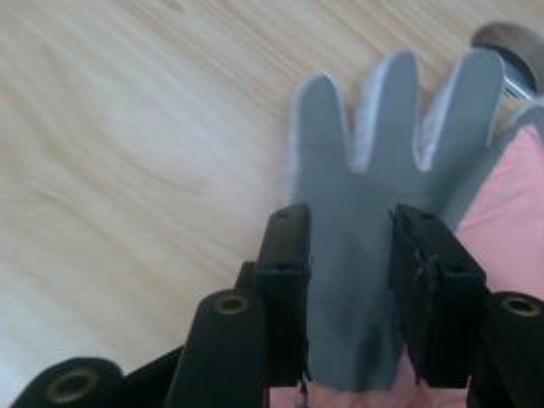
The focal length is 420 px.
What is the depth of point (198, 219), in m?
0.170
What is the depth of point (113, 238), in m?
0.162
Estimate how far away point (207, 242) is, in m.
0.167
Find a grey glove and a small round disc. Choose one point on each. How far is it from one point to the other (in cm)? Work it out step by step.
Grey glove: pixel (384, 136), depth ≈ 16.5 cm
Small round disc: pixel (518, 48), depth ≈ 22.6 cm
Difference across the image ≈ 10.4 cm
Depth difference = 22.6 - 16.5 = 6.1 cm
Distance = sqrt(difference across the image^2 + depth difference^2) = sqrt(10.4^2 + 6.1^2) = 12.1 cm
